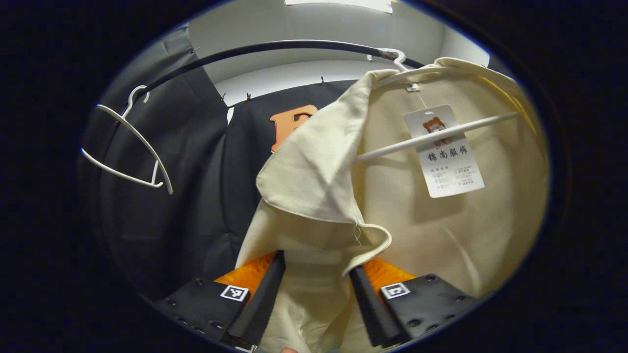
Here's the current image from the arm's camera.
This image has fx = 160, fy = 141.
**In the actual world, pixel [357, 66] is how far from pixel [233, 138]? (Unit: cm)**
The real-world distance between pixel [357, 66] and pixel [233, 138] is approximately 175.3 centimetres.

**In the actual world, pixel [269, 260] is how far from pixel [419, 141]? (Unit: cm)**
The real-world distance between pixel [269, 260] and pixel [419, 141] is approximately 17.0 centimetres.

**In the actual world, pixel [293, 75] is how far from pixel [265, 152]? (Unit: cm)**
The real-world distance between pixel [293, 75] and pixel [265, 152] is approximately 128.5 centimetres.

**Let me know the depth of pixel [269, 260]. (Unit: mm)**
The distance between the lens and pixel [269, 260] is 111 millimetres.

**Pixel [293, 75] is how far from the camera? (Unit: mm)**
From where the picture was taken, pixel [293, 75] is about 1392 millimetres away.

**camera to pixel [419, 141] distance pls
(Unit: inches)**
The camera is separated from pixel [419, 141] by 4.3 inches.

